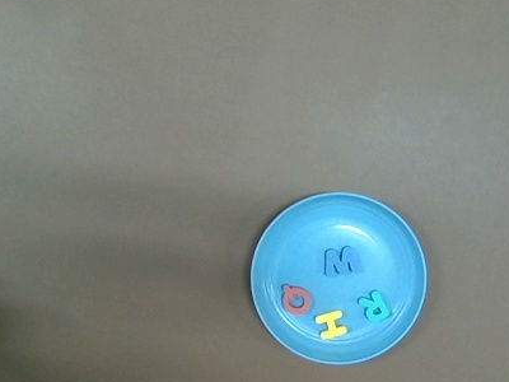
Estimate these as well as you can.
Does the blue plate have a width larger than 30 centimetres? Answer yes or no. -> No.
The blue plate is how far from the camera? -> Its depth is about 56.7 centimetres.
